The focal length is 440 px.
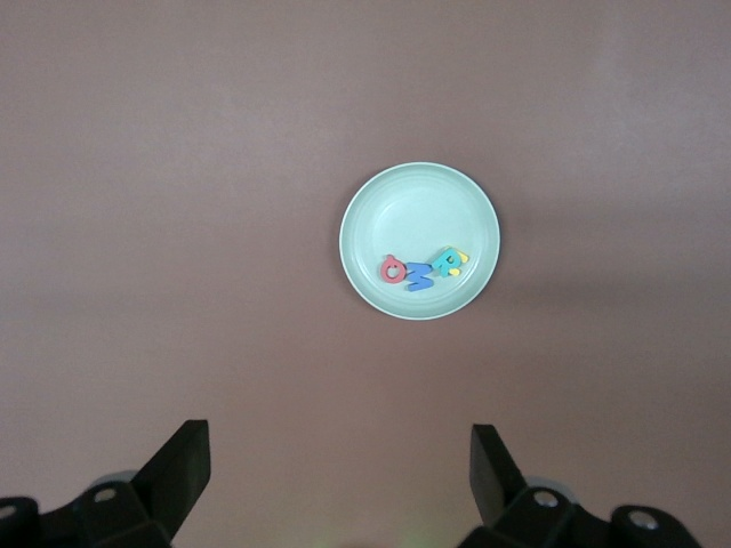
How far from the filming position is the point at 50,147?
1.890ft

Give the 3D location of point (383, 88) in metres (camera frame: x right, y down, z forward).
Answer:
(0.017, -0.232, 0.537)

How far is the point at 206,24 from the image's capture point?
531 millimetres

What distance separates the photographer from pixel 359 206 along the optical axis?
0.56 meters

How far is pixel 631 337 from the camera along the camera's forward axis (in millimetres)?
593

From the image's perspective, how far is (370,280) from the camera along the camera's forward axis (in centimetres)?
58.5

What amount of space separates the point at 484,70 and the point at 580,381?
0.43 meters

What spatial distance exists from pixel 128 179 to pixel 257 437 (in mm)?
406

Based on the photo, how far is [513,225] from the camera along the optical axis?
56.7cm

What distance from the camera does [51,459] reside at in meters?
0.69

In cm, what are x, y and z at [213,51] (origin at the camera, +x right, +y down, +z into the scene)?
(-19.1, -27.8, 53.8)

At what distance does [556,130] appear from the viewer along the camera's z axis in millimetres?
538

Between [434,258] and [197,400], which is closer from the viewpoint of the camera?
[434,258]

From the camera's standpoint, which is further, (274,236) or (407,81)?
(274,236)

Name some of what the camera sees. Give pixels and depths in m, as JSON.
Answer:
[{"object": "mint green plate", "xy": [419, 240], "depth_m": 0.576}]

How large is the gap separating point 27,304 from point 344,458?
510 millimetres

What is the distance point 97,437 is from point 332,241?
48.1 cm

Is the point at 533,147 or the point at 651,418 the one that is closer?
the point at 533,147
